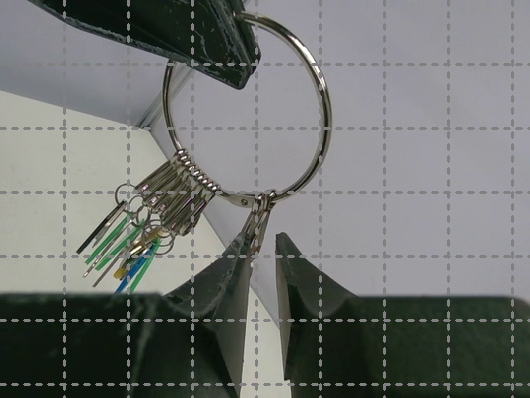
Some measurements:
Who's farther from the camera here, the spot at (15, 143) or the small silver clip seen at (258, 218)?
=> The spot at (15, 143)
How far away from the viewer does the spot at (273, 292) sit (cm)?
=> About 73.1 centimetres
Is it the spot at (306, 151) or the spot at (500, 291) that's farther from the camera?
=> The spot at (306, 151)
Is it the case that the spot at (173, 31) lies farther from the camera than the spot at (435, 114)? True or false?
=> False
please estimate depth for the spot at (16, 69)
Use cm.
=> About 63.5 centimetres
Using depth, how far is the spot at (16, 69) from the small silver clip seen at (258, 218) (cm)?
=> About 74.1 centimetres
